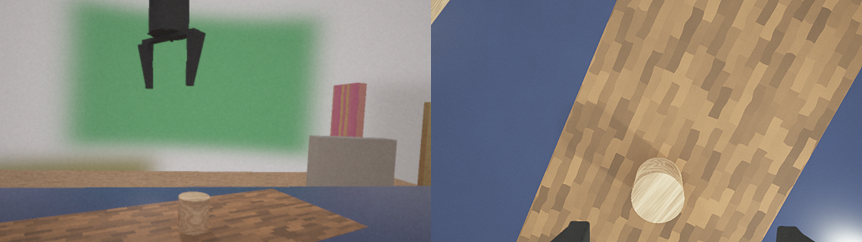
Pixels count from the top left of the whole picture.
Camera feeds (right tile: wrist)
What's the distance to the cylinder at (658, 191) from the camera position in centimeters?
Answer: 30.5
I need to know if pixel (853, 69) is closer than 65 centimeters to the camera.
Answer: yep
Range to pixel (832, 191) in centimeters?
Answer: 34.8
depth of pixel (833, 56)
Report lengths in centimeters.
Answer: 32.5
